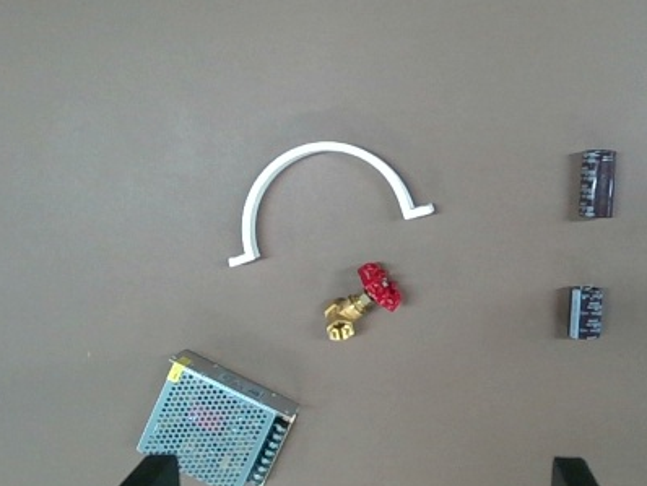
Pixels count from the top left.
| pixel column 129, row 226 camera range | 65.2 cm |
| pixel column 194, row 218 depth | 63.9 cm |
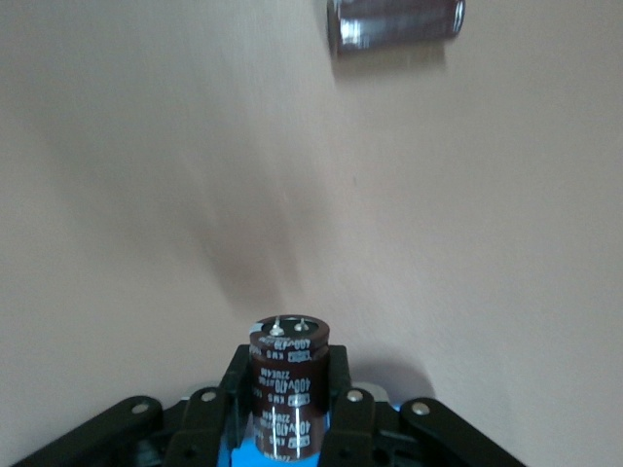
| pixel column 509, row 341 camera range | 22.8 cm |
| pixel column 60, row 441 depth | 9.6 cm |
